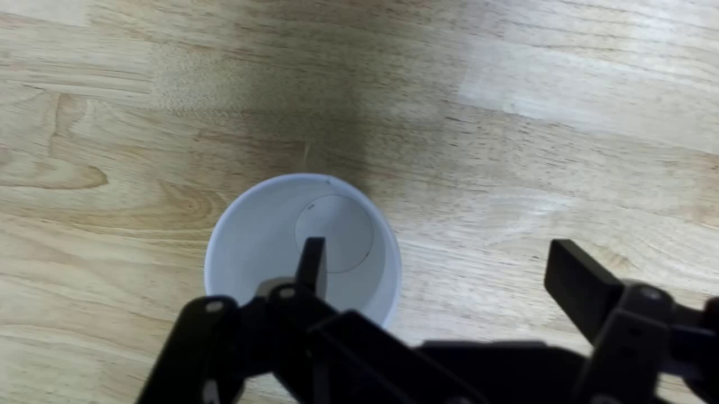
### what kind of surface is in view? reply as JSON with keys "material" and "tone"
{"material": "wood", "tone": "light"}

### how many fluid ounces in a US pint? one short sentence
A US pint is 16 US fluid ounces.

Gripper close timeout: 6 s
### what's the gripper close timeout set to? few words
6 s

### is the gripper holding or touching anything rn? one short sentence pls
The gripper's jaws are open and one reaches over the white cup, but it isn't gripping anything.

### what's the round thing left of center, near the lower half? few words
an empty white cup

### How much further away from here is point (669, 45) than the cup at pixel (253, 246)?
2.8 in.

